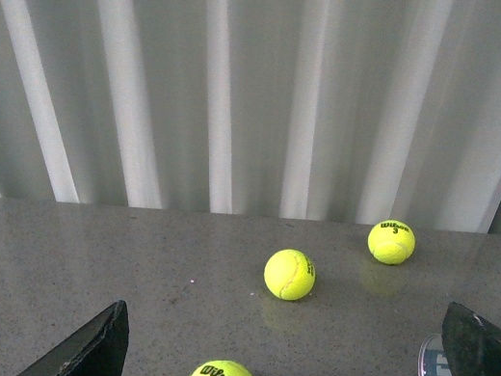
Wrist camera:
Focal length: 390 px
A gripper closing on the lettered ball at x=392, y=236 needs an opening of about 6.7 centimeters.
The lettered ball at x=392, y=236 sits 57.1 centimeters from the camera.
